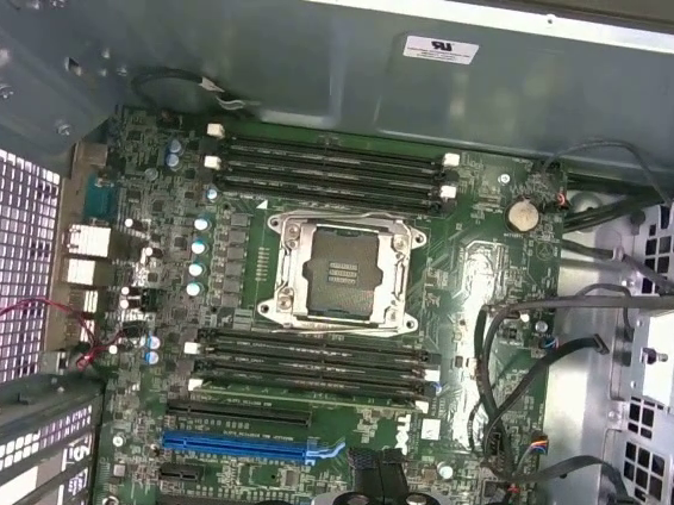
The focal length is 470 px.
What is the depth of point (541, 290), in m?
0.314
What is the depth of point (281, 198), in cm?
30.6
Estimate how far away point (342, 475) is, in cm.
30.5
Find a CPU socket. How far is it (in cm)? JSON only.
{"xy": [343, 262], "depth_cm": 30.5}
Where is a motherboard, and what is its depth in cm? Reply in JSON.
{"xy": [289, 280], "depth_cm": 29.8}
